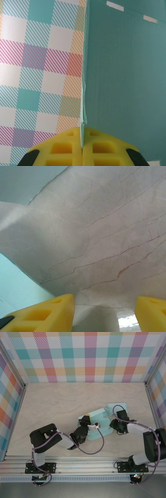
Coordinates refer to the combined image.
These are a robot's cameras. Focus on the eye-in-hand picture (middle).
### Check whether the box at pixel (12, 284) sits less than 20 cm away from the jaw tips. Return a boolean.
True

